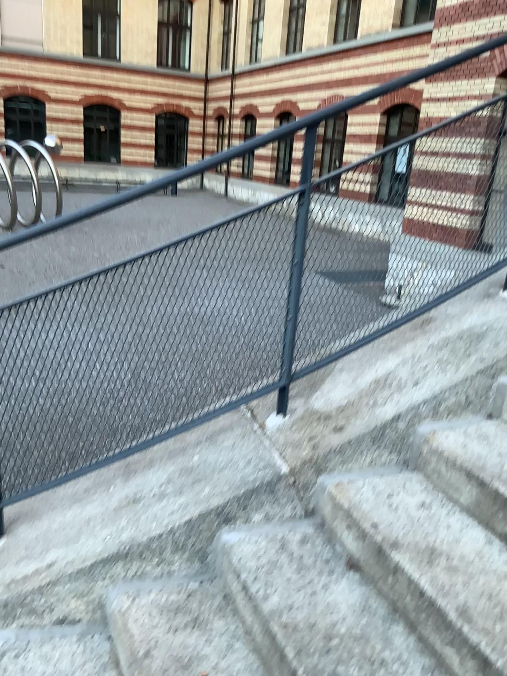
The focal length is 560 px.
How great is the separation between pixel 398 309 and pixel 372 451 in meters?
0.55

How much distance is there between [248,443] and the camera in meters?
1.89

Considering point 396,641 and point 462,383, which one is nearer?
point 396,641

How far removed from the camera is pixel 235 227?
1.73 m

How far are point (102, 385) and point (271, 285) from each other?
2.07ft

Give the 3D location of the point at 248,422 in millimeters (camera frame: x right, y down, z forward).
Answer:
(-15, 332, 2025)

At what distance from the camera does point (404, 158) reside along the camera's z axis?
71.9 inches

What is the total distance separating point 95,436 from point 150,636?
25.0 inches

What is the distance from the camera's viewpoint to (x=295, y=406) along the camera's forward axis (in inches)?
79.4

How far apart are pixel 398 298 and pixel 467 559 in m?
0.91

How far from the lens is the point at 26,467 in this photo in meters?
1.84

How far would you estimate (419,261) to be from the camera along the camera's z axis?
78.5 inches

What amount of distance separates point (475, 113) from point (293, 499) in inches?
55.6

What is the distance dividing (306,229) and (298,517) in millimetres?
901

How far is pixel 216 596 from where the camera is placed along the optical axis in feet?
5.29

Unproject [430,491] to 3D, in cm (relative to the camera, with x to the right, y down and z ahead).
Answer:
(54, 48, 169)

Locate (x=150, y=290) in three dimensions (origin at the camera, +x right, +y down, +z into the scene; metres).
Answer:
(-0.31, -0.12, 1.73)

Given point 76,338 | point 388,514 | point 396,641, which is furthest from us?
point 76,338

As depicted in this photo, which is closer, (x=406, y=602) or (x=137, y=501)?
(x=406, y=602)

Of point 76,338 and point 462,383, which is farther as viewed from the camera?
point 462,383

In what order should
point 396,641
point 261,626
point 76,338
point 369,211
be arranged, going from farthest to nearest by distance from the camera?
point 369,211, point 76,338, point 261,626, point 396,641

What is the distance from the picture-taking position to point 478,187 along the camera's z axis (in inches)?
79.1

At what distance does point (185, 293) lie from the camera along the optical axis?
1.75 m
